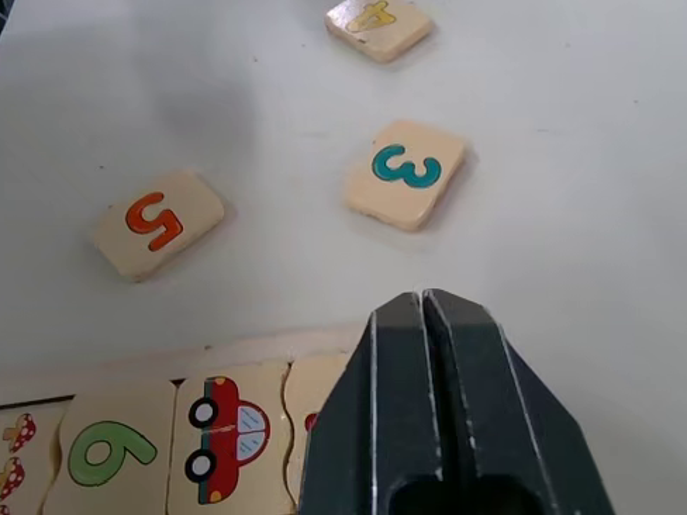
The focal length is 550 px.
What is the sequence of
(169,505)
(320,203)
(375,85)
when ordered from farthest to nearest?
1. (375,85)
2. (320,203)
3. (169,505)

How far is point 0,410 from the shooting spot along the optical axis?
0.143 metres

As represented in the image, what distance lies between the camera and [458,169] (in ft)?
0.525

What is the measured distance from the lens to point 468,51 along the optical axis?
189 millimetres

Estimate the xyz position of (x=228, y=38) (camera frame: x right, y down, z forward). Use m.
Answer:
(-0.044, -0.084, 0.215)

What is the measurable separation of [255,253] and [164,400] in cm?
4.7

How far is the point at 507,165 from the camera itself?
0.159 meters

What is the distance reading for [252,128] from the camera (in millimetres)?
185

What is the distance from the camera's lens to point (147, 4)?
237 millimetres

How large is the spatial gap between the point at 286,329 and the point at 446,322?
6.9 centimetres

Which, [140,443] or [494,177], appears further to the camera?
[494,177]

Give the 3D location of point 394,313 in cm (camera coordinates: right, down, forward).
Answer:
(0.8, 0.9, 8.5)

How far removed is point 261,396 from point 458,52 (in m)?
0.134

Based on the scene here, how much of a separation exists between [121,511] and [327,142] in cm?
11.6

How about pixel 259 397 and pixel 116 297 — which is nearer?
pixel 259 397

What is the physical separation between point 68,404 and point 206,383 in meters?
0.036

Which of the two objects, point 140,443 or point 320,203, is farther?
point 320,203

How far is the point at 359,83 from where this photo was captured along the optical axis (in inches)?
7.45

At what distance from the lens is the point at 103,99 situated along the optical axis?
207 millimetres

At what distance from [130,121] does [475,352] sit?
167mm

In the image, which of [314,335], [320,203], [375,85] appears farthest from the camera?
[375,85]

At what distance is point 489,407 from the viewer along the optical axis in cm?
6.4

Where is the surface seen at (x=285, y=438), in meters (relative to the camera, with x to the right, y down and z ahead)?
(-0.013, 0.040, 0.121)
